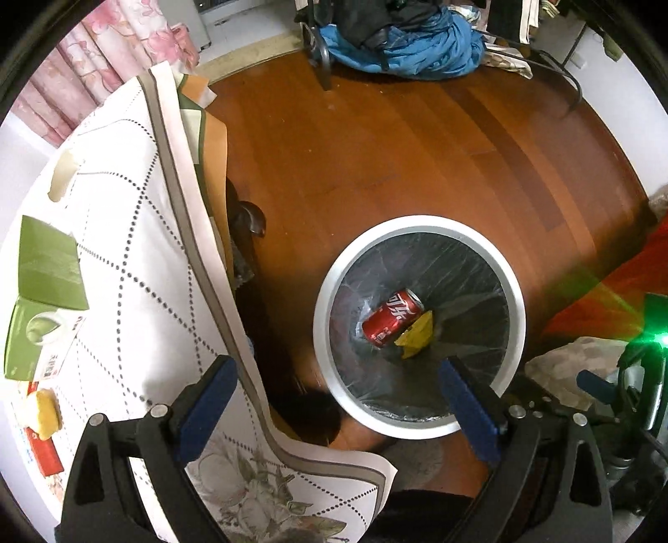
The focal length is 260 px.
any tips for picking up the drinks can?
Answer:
Grip it gently around the middle so the thin metal doesn't get crushed.
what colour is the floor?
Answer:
reddish brown
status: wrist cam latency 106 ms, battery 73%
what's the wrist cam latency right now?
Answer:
106 ms
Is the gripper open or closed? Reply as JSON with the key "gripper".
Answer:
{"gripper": "open"}
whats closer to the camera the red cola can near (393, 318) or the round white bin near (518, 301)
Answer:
The round white bin.
